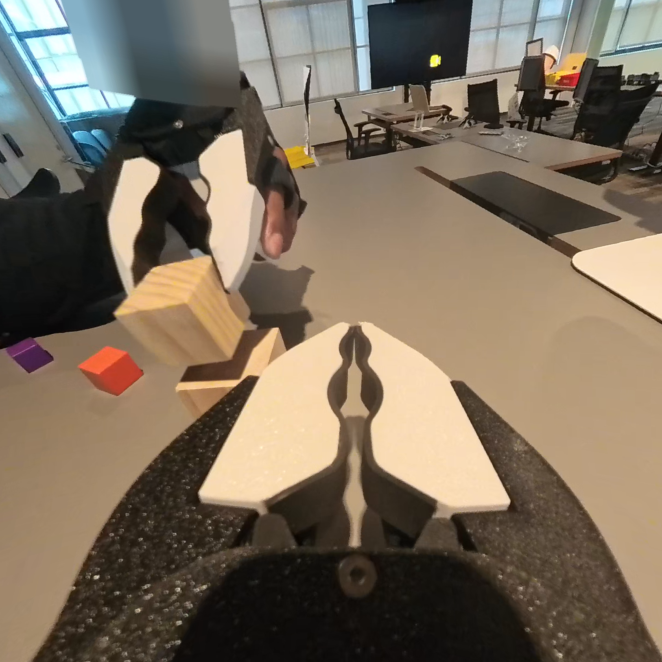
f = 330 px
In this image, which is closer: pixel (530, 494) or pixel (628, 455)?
Closer: pixel (530, 494)
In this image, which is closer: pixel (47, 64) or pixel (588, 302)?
Closer: pixel (588, 302)
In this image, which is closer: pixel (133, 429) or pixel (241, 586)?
Closer: pixel (241, 586)
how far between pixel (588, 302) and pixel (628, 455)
Best guess: 5.9 inches.
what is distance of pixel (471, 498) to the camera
Around 2.4 inches.
